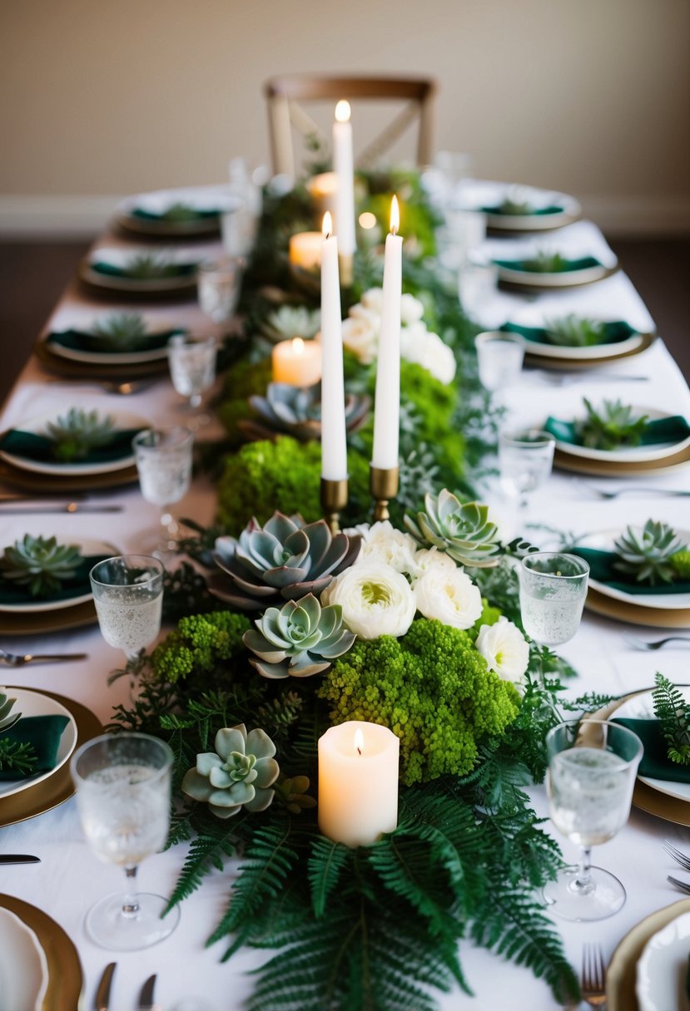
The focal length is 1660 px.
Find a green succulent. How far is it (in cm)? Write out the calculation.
Pixel: (280, 561)
Opposite edges: (210, 579), (359, 542)
Apparent size = √((359 - 210)² + (579 - 542)²) = 154 px
Real size ≈ 15.5 cm
Distance = focal length · real size / apparent size = 1660 · 15.5 / 154 = 167.1 cm
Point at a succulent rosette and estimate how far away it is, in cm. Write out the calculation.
Pixel: (297, 639)
Opposite edges: (252, 651), (345, 628)
Apparent size = √((345 - 252)² + (651 - 628)²) = 96 px
Real size ≈ 9.2 cm
Distance = focal length · real size / apparent size = 1660 · 9.2 / 96 = 159.1 cm
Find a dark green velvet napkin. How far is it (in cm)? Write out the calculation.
Pixel: (543, 336)
Opposite edges: (501, 328), (637, 332)
Apparent size = √((637 - 501)² + (332 - 328)²) = 136 px
Real size ≈ 22.3 cm
Distance = focal length · real size / apparent size = 1660 · 22.3 / 136 = 272.2 cm
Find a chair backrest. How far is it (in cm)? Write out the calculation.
Pixel: (349, 90)
Opposite edges: (268, 115), (432, 110)
Apparent size = √((432 - 268)² + (115 - 110)²) = 164 px
Real size ≈ 41.1 cm
Distance = focal length · real size / apparent size = 1660 · 41.1 / 164 = 416.0 cm
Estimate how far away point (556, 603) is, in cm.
164.1
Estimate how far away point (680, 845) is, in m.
1.55
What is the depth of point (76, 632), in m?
1.90
